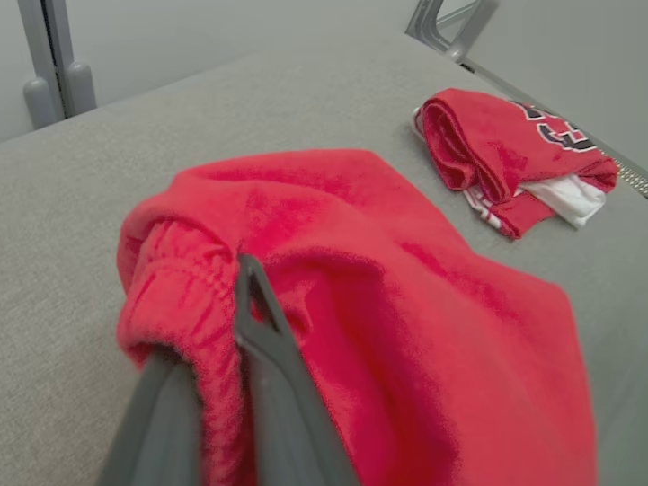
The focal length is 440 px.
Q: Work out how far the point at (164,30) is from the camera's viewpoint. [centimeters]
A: Roughly 69.5 centimeters.
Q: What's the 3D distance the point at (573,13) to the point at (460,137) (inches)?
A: Around 31.6 inches, point to point.
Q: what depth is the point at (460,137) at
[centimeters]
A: It's about 43.5 centimeters away.
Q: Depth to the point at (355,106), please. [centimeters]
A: 49.4 centimeters, roughly.
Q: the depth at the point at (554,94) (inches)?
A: It's roughly 43.9 inches from the lens.
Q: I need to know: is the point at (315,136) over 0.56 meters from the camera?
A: No.
